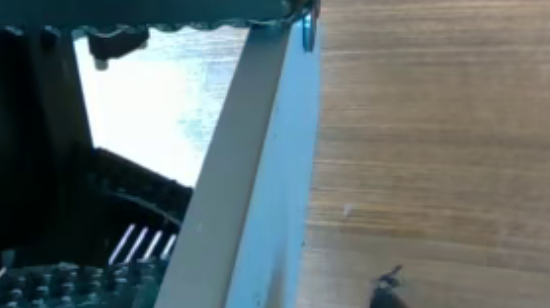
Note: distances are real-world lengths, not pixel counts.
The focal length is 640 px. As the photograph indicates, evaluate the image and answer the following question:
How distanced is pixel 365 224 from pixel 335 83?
0.089m

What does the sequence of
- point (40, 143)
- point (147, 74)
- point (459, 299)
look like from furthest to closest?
1. point (147, 74)
2. point (459, 299)
3. point (40, 143)

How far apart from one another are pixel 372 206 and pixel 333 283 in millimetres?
51

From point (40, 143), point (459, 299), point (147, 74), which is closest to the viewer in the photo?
point (40, 143)

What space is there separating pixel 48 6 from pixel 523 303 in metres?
0.325

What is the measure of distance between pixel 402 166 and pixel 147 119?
0.582 feet

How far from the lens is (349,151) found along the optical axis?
1.315 feet

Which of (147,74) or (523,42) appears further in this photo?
(147,74)

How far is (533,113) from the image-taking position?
37.1 centimetres

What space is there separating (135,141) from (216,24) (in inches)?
13.36

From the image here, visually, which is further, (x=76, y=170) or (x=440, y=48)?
(x=440, y=48)

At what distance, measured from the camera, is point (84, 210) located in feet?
0.607

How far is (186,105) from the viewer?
43.8cm

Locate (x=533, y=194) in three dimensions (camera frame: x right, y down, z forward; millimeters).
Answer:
(144, 22, 367)

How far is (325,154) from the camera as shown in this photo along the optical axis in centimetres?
40.3

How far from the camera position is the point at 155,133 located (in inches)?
17.42

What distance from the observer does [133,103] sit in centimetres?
45.1

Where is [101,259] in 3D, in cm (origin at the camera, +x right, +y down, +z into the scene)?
(-4.8, 2.9, 17.9)

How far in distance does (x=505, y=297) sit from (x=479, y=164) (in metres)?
0.074

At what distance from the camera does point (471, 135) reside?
38.0 cm

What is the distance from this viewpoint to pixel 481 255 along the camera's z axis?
1.218 feet

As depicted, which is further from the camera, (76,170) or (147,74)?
(147,74)

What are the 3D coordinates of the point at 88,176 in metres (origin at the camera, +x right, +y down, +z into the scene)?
(-0.056, 0.007, 0.194)
